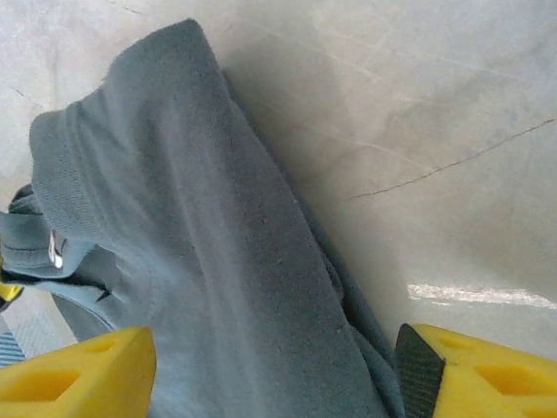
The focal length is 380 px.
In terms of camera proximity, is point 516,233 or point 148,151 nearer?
point 516,233

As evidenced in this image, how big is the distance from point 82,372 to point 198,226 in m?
0.059

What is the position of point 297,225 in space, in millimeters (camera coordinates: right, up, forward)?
(6, -5, 115)

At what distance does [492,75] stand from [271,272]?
0.244ft

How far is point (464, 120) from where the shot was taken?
90mm

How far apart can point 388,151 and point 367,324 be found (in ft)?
0.202

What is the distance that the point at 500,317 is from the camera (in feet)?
0.342

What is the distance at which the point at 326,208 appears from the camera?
12.5 cm

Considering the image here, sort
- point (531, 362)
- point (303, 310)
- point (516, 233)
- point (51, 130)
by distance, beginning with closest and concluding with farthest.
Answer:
point (531, 362) → point (516, 233) → point (303, 310) → point (51, 130)

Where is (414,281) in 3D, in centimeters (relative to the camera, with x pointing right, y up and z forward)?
(4.1, -2.2, 11.6)

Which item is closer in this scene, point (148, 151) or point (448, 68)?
point (448, 68)

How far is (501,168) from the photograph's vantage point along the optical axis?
89mm

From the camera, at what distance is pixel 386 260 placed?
0.119m

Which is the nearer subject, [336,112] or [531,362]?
[531,362]

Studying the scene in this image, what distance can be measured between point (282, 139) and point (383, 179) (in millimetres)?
35

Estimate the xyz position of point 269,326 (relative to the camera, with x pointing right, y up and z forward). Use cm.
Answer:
(-0.3, -3.5, 11.5)

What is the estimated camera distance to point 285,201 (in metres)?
0.114

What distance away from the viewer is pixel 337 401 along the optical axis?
11.8cm

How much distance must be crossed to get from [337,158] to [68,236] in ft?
0.387

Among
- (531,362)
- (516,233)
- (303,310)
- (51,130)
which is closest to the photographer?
(531,362)

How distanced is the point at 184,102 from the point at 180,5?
0.043 m

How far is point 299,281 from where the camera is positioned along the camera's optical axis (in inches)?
4.49

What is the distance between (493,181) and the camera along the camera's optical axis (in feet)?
0.299
